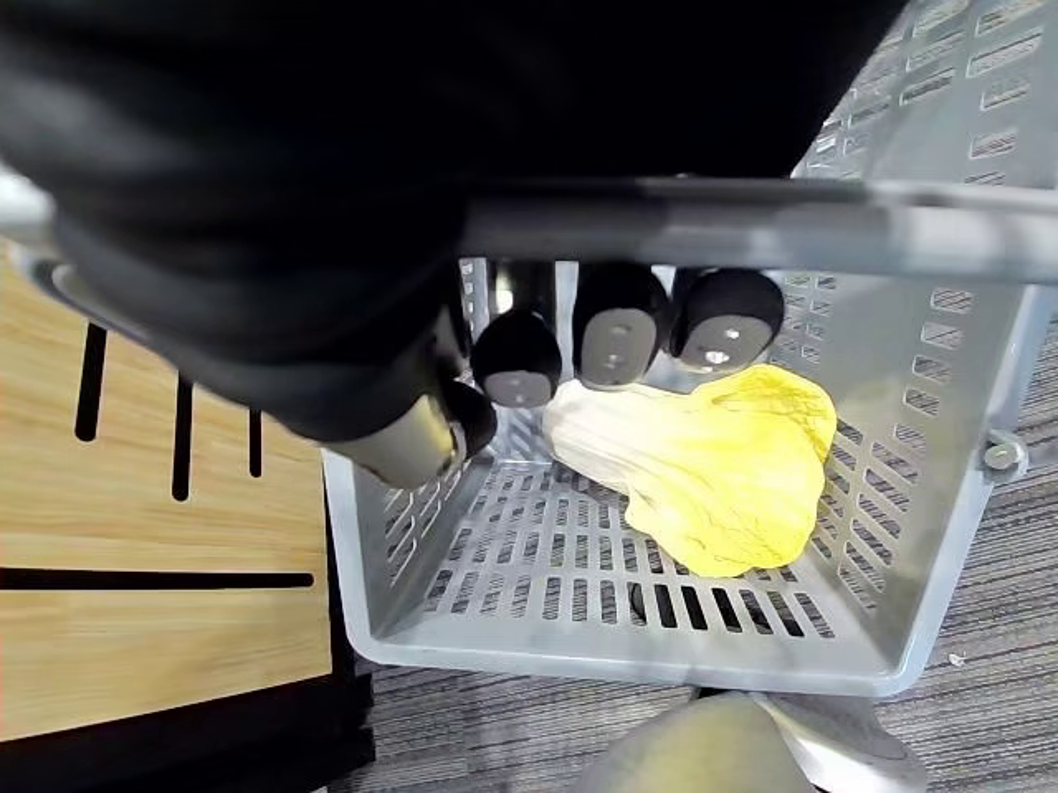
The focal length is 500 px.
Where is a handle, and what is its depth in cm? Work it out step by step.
Position in the image: (743, 223)
Edges: (759, 266), (763, 181)
Size in pixels = √((763 − 759)² + (266 − 181)²) = 85 px
Real size ≈ 1.1 cm
Depth = focal length × real size ÷ size in pixels = 500 × 1.1 ÷ 85 = 6.5 cm
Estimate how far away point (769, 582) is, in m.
0.291
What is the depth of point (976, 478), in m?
0.200
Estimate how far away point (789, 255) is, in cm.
7.0
